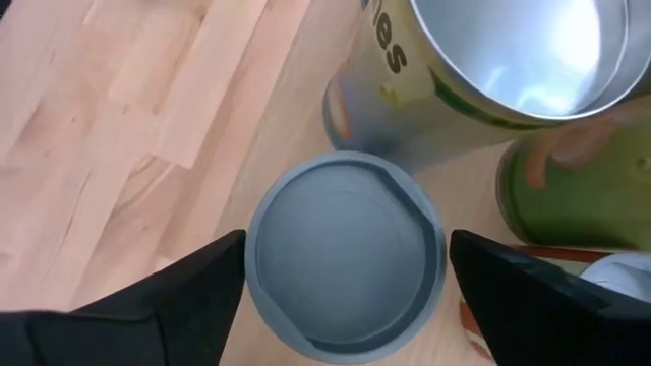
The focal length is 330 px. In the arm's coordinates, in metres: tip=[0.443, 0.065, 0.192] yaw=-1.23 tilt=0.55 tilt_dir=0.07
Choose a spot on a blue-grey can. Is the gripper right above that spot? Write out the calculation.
Blue-grey can: pixel (346, 255)
Going straight down, the gripper lands at: (353, 242)
Offset right in the image ≈ -0.003 m
Offset up in the image ≈ -0.004 m
Image right, in the arm's axes = (cos(yaw), sin(yaw)) = (cos(-1.23), sin(-1.23)) = (0.334, -0.942)
Image up, in the arm's axes = (-sin(yaw), cos(yaw)) = (0.942, 0.334)
Move = offset right × image right + offset up × image up = -0.003 × (0.334, -0.942) + (-0.004) × (0.942, 0.334) = (-0.005, 0.001) m
Target = tip + move = (0.443, 0.065) + (-0.005, 0.001) = (0.438, 0.066) m
Distance to move = √((-0.005)² + 0.001²) = 0.005 m
Lined up (within 0.02 m)? 0.005 < 0.02, so yes
